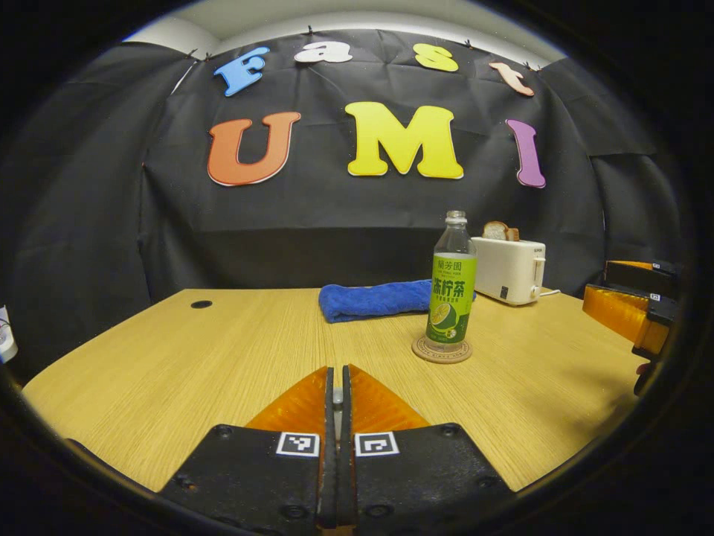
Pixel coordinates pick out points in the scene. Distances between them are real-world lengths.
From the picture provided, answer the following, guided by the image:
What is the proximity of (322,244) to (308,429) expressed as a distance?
58.0 cm

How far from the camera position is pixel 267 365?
10.52 inches

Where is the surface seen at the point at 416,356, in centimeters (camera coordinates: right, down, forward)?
(8.3, 13.5, 29.5)

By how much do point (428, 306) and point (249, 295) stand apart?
44.7 cm

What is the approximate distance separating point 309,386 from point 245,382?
0.166 m

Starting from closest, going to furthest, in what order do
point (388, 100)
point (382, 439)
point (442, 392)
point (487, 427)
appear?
point (382, 439), point (487, 427), point (442, 392), point (388, 100)

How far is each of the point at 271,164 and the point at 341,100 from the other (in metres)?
0.332

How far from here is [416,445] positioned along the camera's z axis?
5.9 centimetres

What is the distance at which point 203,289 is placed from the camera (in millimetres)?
630

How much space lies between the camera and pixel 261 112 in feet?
1.895

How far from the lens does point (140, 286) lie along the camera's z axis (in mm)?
542

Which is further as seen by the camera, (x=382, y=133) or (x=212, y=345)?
(x=382, y=133)

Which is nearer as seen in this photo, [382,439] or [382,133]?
[382,439]

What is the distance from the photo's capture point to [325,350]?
319mm

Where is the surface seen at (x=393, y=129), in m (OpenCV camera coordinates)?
(0.117, -0.464, 0.591)

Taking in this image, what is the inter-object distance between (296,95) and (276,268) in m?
0.662

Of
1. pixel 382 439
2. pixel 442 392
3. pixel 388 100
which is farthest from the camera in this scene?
pixel 388 100

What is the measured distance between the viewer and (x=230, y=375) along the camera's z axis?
23.2 cm

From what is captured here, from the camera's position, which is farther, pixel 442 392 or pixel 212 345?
pixel 212 345

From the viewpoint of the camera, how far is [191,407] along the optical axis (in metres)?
0.157

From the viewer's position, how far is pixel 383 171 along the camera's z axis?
613 millimetres

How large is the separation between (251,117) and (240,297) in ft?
2.163

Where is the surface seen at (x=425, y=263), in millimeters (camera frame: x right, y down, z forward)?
(195, -16, 662)
